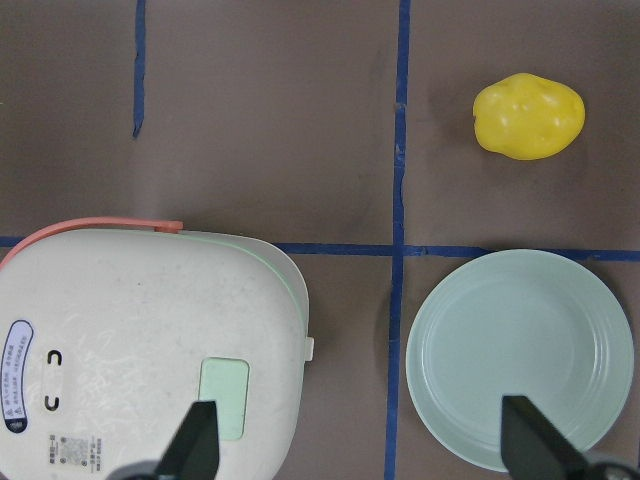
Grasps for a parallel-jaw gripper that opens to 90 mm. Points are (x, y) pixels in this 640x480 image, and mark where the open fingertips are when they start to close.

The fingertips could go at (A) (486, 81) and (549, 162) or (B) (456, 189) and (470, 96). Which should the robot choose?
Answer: A

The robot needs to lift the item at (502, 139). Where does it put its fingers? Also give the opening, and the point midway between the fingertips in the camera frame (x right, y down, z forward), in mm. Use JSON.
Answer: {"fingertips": [[508, 170], [534, 70]], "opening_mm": 88, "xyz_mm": [170, -101, 402]}

